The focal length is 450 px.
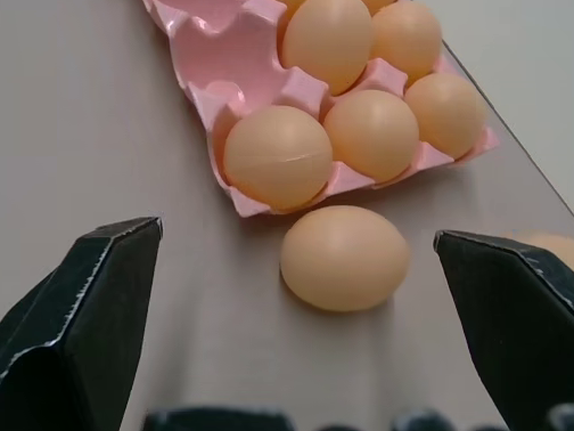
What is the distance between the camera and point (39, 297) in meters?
0.06

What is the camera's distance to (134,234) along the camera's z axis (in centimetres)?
8.2

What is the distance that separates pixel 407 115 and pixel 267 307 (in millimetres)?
93

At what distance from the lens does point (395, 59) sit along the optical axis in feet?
0.69

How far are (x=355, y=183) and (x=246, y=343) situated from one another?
0.237 ft

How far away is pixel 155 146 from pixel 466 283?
139mm

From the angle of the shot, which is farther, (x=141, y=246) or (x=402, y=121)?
(x=402, y=121)

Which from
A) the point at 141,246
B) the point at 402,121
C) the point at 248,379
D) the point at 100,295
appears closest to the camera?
the point at 100,295

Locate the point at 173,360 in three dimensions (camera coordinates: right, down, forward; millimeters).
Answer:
(-36, 46, 143)

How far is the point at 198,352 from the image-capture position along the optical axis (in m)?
0.15

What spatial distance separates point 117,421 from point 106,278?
2.4 cm

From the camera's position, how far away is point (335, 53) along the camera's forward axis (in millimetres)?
192

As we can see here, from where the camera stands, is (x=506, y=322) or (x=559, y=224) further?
(x=559, y=224)

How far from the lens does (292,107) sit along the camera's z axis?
16.9 centimetres

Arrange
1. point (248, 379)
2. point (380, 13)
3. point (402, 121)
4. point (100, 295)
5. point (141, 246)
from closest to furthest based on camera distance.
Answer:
point (100, 295) → point (141, 246) → point (248, 379) → point (402, 121) → point (380, 13)

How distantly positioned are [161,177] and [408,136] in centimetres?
10.0

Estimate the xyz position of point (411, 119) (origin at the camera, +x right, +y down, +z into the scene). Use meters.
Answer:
(0.050, -0.039, 0.182)

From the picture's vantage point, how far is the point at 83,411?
2.38 inches

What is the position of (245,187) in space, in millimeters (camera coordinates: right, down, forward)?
(-15, -10, 158)

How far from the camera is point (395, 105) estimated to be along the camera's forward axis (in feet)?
0.59

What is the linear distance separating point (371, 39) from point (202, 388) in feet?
0.53

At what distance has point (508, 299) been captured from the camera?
0.08 metres

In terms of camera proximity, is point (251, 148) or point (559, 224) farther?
point (559, 224)
